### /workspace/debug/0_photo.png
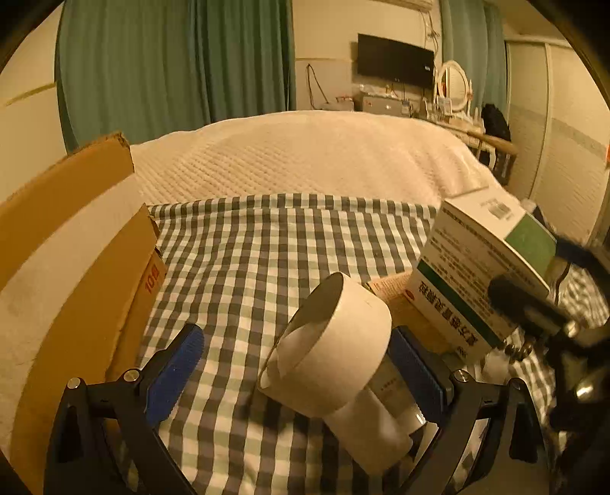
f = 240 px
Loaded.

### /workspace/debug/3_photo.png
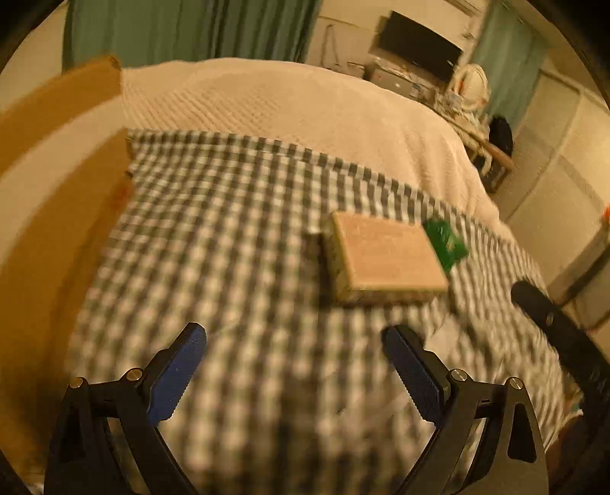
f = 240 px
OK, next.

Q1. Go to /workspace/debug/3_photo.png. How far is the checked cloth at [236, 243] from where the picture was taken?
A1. 16.7cm

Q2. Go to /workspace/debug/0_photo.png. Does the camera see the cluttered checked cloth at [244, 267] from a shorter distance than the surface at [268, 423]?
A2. no

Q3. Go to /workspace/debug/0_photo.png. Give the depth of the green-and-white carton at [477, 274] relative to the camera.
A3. 8.5cm

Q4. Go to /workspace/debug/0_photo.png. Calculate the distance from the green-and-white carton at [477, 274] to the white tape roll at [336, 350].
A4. 7.4cm

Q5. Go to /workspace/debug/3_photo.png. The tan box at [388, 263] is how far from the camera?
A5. 15.6cm

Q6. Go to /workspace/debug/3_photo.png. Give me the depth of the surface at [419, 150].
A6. 29.8cm

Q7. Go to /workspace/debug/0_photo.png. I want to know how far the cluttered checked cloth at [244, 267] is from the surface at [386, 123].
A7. 41.6cm

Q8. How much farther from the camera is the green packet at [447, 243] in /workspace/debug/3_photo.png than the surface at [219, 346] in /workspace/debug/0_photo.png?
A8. 5.4cm

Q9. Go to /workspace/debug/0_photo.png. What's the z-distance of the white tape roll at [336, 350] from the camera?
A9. 8.1cm

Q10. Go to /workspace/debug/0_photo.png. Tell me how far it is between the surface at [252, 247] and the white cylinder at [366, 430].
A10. 17.3cm

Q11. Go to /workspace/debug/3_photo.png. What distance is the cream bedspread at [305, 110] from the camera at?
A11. 26.6cm

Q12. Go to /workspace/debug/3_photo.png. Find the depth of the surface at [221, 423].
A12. 9.6cm

